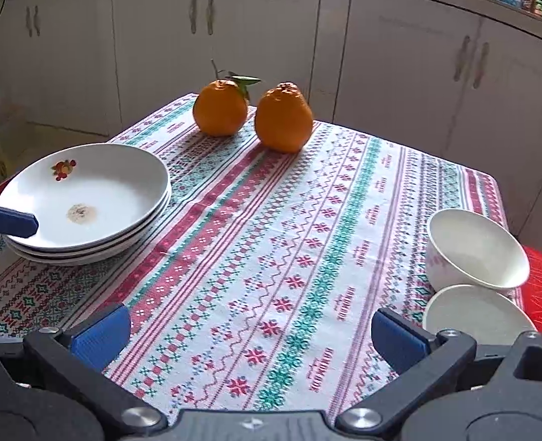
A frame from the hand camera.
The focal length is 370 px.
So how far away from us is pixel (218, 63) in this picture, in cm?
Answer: Roughly 115.9 cm.
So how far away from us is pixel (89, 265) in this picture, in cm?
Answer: Roughly 31.9 cm.
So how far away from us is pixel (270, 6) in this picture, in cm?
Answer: Roughly 100.0 cm.
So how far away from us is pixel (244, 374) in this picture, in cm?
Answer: Roughly 25.4 cm.
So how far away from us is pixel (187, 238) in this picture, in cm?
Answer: Roughly 36.2 cm.
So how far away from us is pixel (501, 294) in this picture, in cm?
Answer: Roughly 26.3 cm.
